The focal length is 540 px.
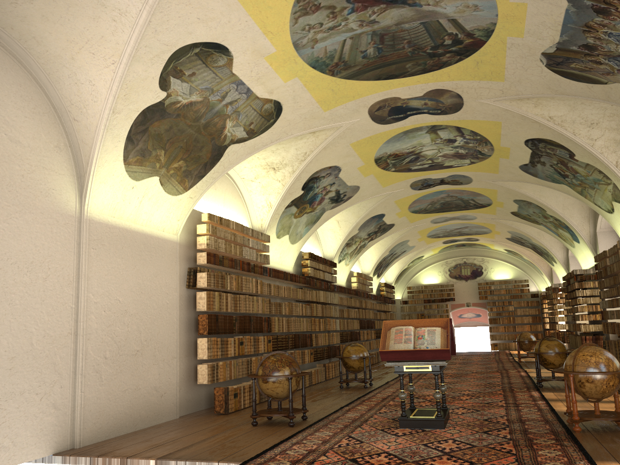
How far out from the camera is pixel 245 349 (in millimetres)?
14440

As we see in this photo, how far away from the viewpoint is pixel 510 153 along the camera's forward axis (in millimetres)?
16845

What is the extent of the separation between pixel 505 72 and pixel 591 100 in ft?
6.13

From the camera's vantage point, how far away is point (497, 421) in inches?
398

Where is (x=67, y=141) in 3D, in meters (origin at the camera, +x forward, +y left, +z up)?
(9.65, 4.36, 1.83)

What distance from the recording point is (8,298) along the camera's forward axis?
8.20 m

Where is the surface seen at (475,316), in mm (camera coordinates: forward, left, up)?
(40390, -12459, -5502)

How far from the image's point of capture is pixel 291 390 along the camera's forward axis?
10.5 metres

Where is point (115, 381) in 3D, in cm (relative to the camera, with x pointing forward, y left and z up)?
(1021, 370, -262)

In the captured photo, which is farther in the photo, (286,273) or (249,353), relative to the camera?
(286,273)

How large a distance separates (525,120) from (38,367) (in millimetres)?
12405

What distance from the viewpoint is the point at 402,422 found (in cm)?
970

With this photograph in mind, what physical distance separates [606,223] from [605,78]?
12095 millimetres

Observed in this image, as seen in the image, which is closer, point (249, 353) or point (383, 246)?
point (249, 353)

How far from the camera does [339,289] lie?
24.3 meters

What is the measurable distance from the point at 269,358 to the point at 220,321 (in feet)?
8.61

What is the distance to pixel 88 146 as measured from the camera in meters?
9.64

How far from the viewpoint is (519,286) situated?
37.4 metres

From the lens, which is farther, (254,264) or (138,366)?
(254,264)

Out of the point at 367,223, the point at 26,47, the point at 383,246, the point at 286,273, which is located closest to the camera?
the point at 26,47

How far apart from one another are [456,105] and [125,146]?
8354 mm

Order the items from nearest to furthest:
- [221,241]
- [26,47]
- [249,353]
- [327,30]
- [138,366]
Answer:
[26,47] < [327,30] < [138,366] < [221,241] < [249,353]

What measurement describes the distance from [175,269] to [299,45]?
18.8 ft
